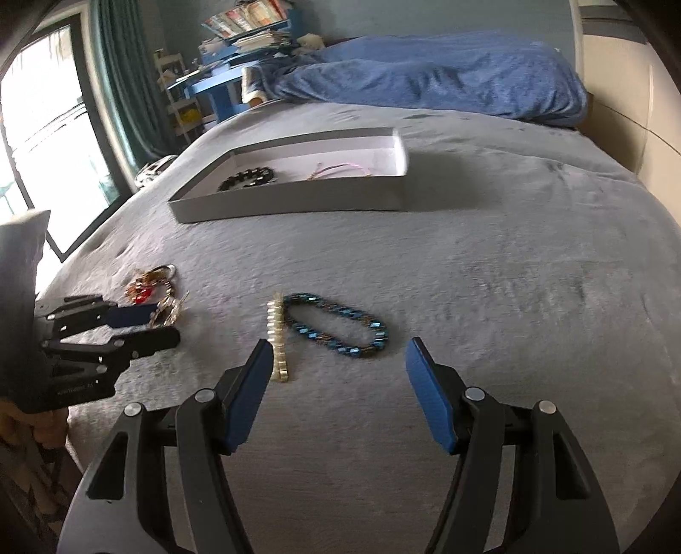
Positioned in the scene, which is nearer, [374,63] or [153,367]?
[153,367]

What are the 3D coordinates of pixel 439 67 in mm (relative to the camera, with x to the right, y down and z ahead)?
(376, -775, 668)

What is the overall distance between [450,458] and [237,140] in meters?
0.739

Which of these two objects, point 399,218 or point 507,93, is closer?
point 399,218

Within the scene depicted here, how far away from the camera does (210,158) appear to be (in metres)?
0.510

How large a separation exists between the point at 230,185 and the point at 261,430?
34.5cm

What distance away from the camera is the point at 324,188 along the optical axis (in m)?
0.239

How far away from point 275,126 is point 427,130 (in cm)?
42.3

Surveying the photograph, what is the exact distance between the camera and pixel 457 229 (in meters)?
0.213

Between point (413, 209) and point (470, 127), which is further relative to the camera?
point (470, 127)

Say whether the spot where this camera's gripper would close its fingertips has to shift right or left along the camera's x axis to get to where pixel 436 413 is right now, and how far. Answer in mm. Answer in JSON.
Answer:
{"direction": "right", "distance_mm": 32}

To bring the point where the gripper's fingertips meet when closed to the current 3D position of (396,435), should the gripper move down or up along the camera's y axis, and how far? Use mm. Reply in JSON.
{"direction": "down", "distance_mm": 39}

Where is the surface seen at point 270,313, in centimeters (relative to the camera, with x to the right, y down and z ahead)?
(-4.5, 2.3, 17.0)

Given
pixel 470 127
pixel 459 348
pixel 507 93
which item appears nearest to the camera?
pixel 459 348

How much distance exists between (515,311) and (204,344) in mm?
217

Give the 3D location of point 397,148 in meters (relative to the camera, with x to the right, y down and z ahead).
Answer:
(0.084, -0.181, 0.324)

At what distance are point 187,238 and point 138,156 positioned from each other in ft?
6.255

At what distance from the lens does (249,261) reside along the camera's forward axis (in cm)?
22.2

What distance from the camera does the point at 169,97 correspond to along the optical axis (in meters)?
1.400

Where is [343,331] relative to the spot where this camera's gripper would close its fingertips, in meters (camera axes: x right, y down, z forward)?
(0.003, -0.005, 0.031)

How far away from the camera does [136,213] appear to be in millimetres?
366

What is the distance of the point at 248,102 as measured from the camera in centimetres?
90.1

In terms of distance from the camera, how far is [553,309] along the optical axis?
0.461ft

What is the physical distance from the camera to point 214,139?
604 millimetres

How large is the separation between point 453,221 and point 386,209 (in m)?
0.065

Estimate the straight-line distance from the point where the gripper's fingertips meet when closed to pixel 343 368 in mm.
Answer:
18

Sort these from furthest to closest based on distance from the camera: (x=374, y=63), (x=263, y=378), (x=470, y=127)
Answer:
(x=374, y=63) → (x=470, y=127) → (x=263, y=378)
